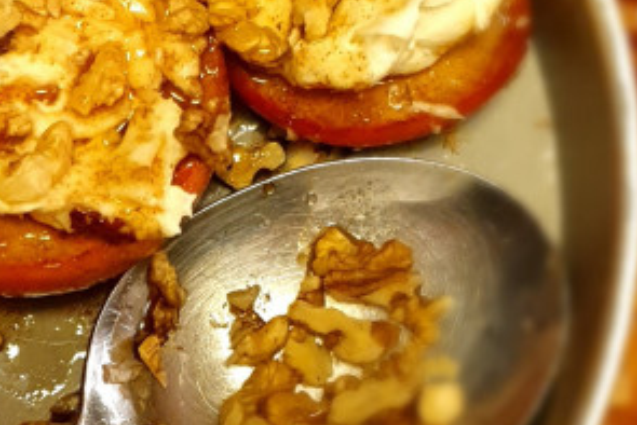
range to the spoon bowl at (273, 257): 11 inches
